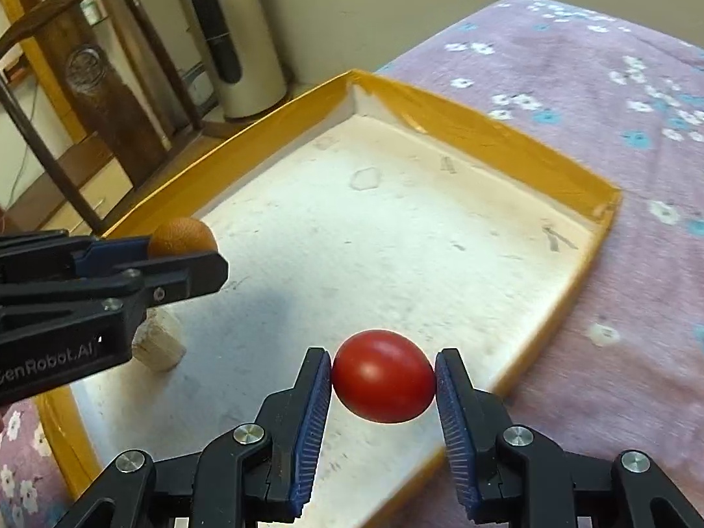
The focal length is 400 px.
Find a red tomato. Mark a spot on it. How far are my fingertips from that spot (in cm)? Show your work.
Where the fingertips would meet: at (381, 366), depth: about 12.9 cm
Red tomato: at (382, 378), depth: about 10.8 cm
Ahead = object depth - fingertip depth = 10.8 - 12.9 = -2.1 cm
Right of the fingertips: about 0.0 cm
Down from the fingertips: about -0.2 cm
Distance = sqrt(ahead^2 + right^2 + down^2) = sqrt((-2.1)^2 + 0.0^2 + (-0.2)^2) = 2.1 cm
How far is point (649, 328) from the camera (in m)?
0.183
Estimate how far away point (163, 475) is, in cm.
6.4
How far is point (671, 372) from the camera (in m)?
0.163
